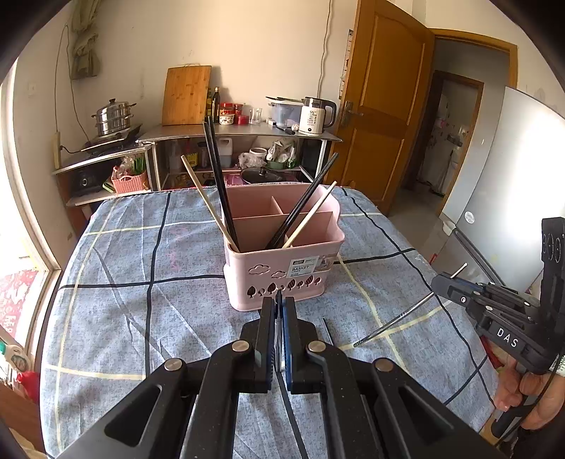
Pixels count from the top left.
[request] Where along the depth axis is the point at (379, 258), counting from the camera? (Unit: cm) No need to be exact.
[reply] approximately 41 centimeters
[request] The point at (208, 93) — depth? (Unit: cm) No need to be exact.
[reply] approximately 113 centimeters
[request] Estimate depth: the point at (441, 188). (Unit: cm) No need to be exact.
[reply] approximately 306 centimeters
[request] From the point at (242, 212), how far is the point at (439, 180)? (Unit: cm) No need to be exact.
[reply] approximately 410 centimeters
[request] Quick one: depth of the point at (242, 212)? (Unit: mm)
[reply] approximately 290 millimeters
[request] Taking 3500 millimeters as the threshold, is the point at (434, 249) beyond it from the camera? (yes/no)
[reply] no
